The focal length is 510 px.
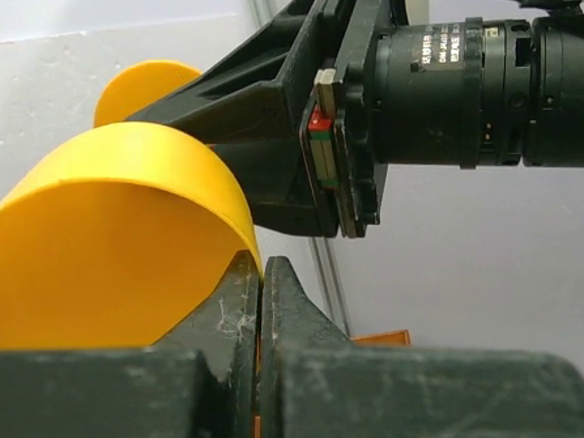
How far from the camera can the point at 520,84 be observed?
176 millimetres

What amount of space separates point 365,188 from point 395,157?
0.02m

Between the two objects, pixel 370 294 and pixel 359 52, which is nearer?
pixel 359 52

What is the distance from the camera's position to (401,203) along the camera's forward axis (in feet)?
2.52

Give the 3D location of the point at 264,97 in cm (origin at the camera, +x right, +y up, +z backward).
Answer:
(-0.9, 4.1, -17.0)

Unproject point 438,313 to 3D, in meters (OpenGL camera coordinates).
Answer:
(0.221, -0.142, -0.788)

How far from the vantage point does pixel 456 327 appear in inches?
30.38

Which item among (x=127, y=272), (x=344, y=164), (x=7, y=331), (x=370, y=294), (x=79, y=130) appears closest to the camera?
(x=7, y=331)

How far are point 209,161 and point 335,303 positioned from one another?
814mm

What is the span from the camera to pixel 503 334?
0.72 meters

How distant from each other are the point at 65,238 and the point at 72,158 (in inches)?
1.24

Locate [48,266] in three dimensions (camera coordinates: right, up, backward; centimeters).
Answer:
(-7.0, -1.4, -14.4)

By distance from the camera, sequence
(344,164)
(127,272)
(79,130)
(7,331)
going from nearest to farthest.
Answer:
1. (7,331)
2. (127,272)
3. (344,164)
4. (79,130)

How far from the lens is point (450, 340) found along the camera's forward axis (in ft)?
2.59

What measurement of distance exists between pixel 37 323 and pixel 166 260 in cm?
4.2

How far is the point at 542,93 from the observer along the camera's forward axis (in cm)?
17.3

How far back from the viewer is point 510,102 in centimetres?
17.8

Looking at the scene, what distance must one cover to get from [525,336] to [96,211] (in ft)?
2.22

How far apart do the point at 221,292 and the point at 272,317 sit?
0.02m

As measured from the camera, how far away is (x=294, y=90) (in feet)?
0.57

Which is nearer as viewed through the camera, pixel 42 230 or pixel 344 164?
pixel 42 230

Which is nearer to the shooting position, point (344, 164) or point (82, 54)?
point (344, 164)

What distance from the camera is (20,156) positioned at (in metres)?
0.59
